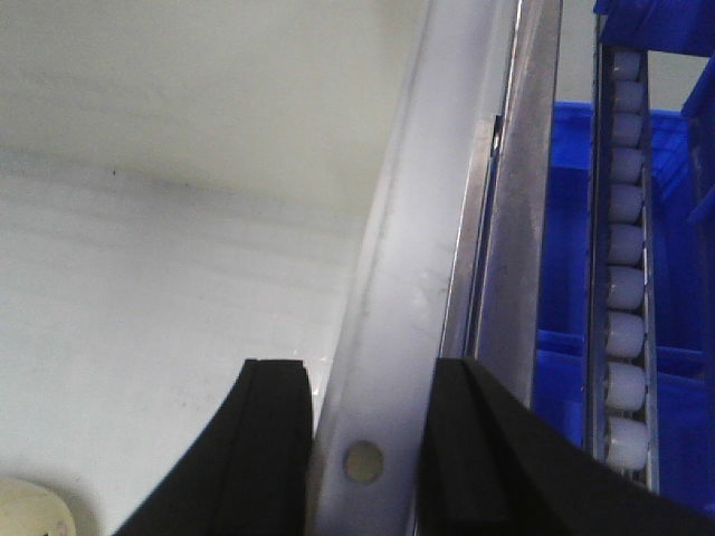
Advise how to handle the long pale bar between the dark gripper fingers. Grip it gently but firmly from both sides, and move it slowly so its long end doesn't hit anything nearby.
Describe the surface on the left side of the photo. A plain, pale whitish surface.
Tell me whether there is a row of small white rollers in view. Yes, a row of small white rollers runs down the right side.
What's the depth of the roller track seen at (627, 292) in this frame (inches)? 15.1
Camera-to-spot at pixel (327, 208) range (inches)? 13.4
